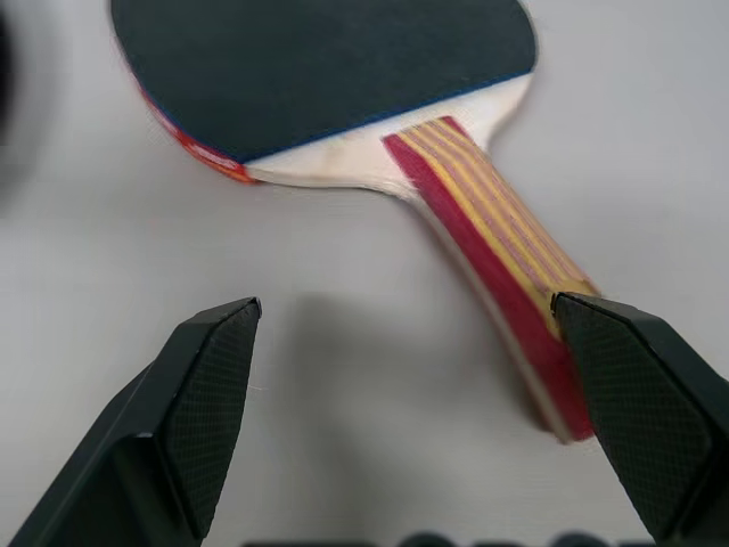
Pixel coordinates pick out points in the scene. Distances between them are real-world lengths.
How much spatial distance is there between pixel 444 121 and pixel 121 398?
0.125m

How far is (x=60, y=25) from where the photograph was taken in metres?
0.150

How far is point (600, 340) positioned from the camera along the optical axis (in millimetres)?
84

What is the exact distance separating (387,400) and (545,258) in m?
0.058

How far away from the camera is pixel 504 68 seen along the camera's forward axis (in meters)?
0.164

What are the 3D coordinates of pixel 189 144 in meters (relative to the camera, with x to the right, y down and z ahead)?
(-0.050, -0.040, 0.134)

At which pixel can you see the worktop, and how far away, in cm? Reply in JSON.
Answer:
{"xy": [341, 375], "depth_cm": 11.6}

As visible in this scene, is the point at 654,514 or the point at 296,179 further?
the point at 296,179

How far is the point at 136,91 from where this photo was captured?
14.5 cm

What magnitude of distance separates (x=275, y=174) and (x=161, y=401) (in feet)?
0.282

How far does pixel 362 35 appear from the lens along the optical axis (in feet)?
0.525

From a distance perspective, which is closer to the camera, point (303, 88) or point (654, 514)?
point (654, 514)

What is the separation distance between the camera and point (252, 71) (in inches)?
5.76

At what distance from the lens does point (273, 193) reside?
0.455 ft

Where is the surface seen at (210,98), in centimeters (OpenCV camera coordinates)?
(-4.6, -5.6, 13.9)

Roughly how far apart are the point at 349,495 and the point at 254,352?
4.1 centimetres

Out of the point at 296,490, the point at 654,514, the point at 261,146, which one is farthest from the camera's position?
the point at 261,146

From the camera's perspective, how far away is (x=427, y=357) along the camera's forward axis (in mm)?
122
